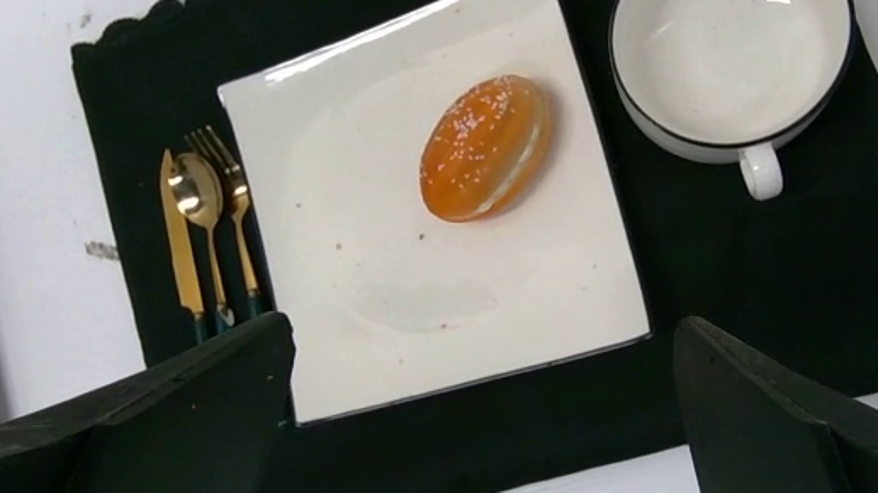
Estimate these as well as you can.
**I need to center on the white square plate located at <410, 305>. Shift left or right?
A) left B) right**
A)

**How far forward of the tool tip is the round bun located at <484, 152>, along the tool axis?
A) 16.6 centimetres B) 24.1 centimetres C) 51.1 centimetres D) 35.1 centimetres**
A)

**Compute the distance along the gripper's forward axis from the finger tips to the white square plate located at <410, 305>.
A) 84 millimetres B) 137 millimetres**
B)

